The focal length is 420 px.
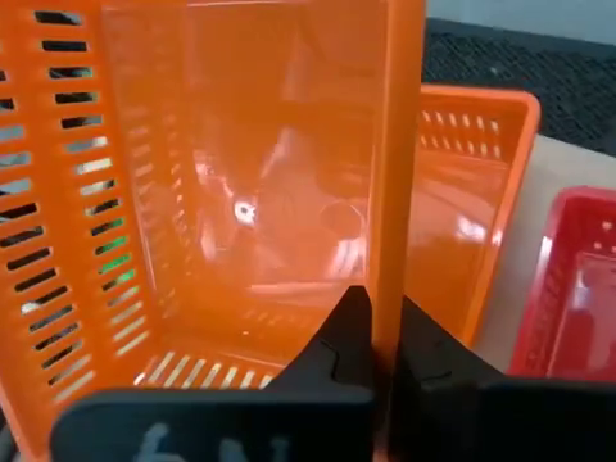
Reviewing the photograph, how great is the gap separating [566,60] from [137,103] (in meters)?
0.704

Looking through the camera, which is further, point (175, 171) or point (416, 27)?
point (175, 171)

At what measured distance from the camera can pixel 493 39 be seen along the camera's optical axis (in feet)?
2.350

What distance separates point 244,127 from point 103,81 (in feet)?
0.204

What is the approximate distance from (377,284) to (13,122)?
5.82 inches

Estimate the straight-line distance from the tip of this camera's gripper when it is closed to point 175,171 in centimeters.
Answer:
11.9

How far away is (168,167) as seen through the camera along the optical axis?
190 mm

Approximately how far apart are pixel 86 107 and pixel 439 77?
69.8 centimetres

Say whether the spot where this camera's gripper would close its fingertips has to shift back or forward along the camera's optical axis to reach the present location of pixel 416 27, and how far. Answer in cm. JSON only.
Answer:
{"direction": "back", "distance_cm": 5.7}

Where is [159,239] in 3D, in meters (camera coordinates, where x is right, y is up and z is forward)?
(-0.070, -0.004, 0.199)

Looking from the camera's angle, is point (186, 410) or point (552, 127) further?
point (552, 127)

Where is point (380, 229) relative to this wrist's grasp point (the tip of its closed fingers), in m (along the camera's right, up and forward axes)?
(-0.002, 0.019, -0.044)

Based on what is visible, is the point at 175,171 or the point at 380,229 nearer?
the point at 380,229

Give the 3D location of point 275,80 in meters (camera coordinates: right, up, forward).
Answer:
(-0.013, 0.059, 0.162)

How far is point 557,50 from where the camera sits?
25.81 inches

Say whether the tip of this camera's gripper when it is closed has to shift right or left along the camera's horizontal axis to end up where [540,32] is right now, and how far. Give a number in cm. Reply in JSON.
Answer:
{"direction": "right", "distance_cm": 37.7}

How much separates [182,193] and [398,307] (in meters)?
0.147

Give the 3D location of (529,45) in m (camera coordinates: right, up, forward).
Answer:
(0.372, 0.311, 0.682)

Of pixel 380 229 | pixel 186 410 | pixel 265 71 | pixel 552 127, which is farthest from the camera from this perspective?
pixel 552 127

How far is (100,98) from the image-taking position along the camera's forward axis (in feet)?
0.575

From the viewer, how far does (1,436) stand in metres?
0.650

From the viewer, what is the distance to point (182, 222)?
19.8 cm

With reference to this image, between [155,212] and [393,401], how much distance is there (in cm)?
15.3

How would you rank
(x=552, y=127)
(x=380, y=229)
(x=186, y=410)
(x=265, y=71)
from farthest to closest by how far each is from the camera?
1. (x=552, y=127)
2. (x=265, y=71)
3. (x=380, y=229)
4. (x=186, y=410)

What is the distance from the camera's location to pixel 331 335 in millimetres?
75

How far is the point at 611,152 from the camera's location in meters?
0.577

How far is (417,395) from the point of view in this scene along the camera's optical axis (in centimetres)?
6.2
